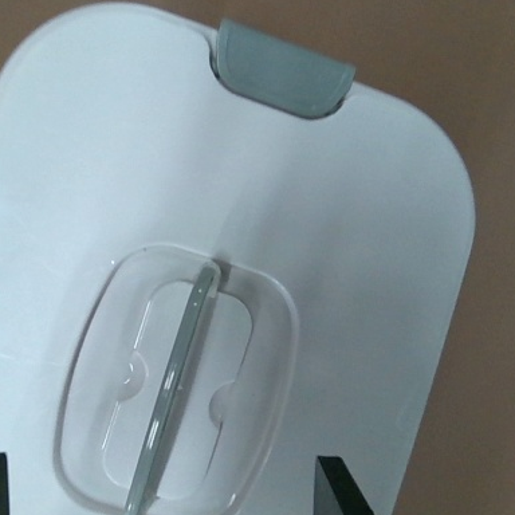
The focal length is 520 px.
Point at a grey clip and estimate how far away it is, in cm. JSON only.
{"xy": [262, 67], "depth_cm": 24.5}
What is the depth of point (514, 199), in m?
0.41
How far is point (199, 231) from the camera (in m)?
0.25
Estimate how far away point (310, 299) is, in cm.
25.1
